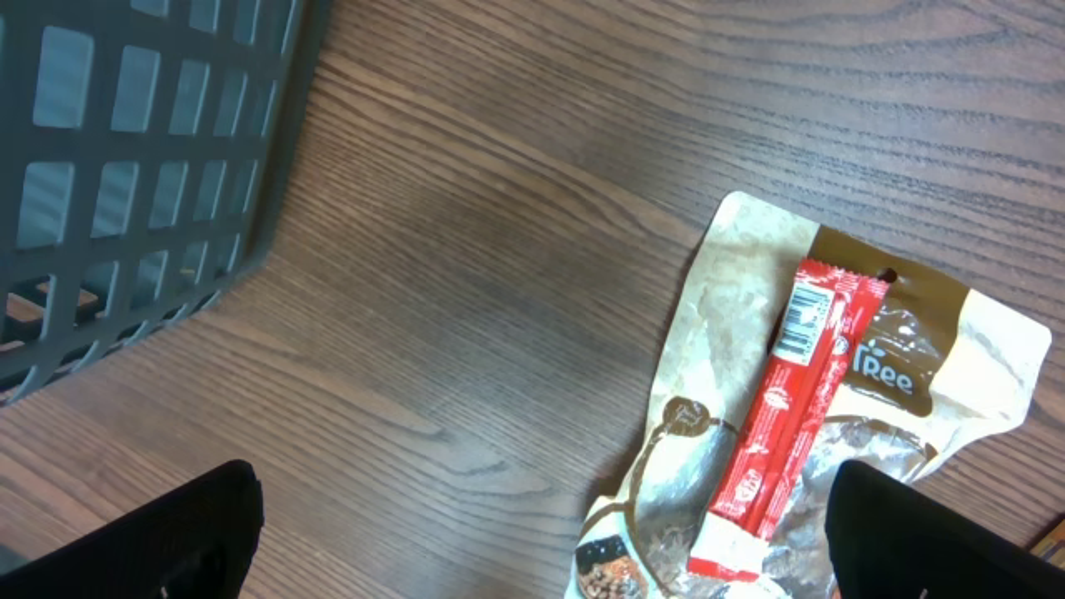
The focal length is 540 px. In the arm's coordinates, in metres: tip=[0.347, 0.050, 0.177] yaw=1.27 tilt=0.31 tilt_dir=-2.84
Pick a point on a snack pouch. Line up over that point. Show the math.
Snack pouch: pixel (949, 355)
Where the gripper would land: (598, 297)
Error right in the picture ≈ 0.154 m
Error up in the picture ≈ -0.015 m
Picture right, in the arm's axes = (cos(yaw), sin(yaw)) = (cos(1.27), sin(1.27)) = (0.296, 0.955)
Picture up, in the arm's axes = (-sin(yaw), cos(yaw)) = (-0.955, 0.296)
Move = error right × picture right + error up × picture up = 0.154 × (0.296, 0.955) + (-0.015) × (-0.955, 0.296) = (0.060, 0.143) m
Target = tip + move = (0.347, 0.050) + (0.060, 0.143) = (0.407, 0.193) m
Distance to move = √(0.060² + 0.143²) = 0.155 m
Lined up before moving (within 0.02 m)? 0.155 ≥ 0.02, so no
